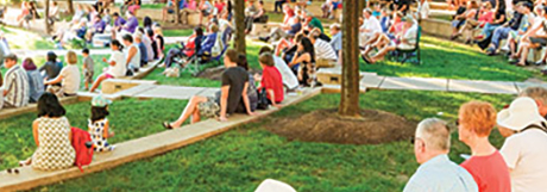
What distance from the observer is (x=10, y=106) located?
14.2m

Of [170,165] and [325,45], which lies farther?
[325,45]

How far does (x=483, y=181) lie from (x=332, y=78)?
11.0m

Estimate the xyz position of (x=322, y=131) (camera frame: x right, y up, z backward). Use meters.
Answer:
(0.68, -0.51, -11.38)

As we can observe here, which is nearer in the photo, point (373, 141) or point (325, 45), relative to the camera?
point (373, 141)

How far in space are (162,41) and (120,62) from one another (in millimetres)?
4334

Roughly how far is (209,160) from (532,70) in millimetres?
11449

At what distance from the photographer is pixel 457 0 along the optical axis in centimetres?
3138

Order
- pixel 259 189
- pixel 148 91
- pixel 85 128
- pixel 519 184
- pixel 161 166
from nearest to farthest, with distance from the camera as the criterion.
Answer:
pixel 259 189 < pixel 519 184 < pixel 161 166 < pixel 85 128 < pixel 148 91

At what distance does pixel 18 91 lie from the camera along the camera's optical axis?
46.5 ft

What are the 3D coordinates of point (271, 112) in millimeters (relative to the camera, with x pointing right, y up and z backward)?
(-39, -275, -13110)

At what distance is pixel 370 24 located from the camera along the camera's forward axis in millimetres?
20899

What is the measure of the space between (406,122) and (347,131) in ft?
4.28

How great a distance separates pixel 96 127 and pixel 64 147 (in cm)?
102

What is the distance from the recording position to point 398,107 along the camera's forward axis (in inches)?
542

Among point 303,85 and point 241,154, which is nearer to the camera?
point 241,154

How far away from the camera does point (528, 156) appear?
6.49 m

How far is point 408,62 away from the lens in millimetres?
20206

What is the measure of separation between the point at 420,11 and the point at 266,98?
16883 mm

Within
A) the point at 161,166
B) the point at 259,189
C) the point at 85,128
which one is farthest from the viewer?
the point at 85,128

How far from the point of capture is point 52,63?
16258mm

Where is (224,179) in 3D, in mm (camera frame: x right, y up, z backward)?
(-565, -954, -9043)

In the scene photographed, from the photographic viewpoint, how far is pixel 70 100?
15.5m
